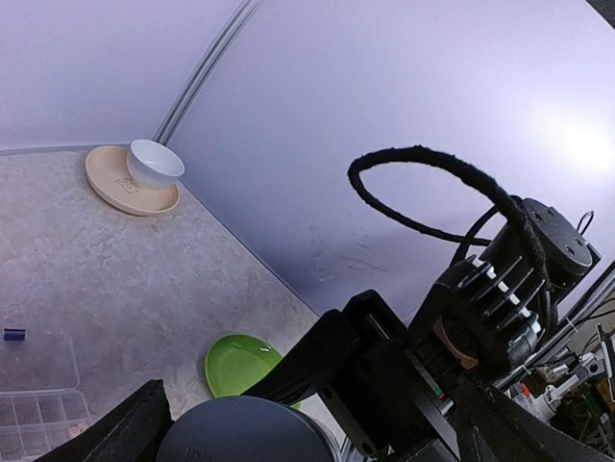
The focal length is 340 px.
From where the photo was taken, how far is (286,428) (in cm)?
7.8

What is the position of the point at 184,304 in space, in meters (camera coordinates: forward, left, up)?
(0.474, 0.183, -0.108)

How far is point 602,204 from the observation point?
52.3cm

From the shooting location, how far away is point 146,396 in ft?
0.265

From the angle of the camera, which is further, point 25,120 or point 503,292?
point 25,120

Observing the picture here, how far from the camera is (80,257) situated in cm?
39.3

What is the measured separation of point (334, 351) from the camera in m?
0.145

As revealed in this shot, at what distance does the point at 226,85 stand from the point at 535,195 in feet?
2.387

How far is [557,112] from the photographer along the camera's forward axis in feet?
1.711

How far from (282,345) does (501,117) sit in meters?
0.589

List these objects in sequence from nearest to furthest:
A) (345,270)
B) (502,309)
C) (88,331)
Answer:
(502,309)
(88,331)
(345,270)

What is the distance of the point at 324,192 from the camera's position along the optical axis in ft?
2.365

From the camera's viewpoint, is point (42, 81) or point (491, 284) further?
point (42, 81)

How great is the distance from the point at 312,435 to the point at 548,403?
4.765 ft

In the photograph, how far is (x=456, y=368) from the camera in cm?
10.0

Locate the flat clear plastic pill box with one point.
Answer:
[39,416]

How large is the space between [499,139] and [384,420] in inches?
24.22

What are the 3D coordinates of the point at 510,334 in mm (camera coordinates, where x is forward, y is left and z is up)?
(74, -52, -26)
